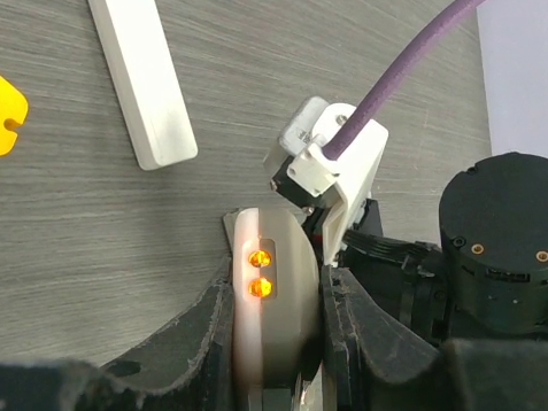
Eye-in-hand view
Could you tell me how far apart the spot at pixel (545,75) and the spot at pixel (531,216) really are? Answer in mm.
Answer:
About 746mm
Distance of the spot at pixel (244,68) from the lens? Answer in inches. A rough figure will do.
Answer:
About 16in
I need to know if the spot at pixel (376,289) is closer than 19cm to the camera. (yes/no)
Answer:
No
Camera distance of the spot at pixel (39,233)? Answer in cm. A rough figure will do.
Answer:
About 27cm
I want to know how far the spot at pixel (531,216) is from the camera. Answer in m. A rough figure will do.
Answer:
About 0.18m
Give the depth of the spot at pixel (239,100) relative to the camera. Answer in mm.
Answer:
About 394mm
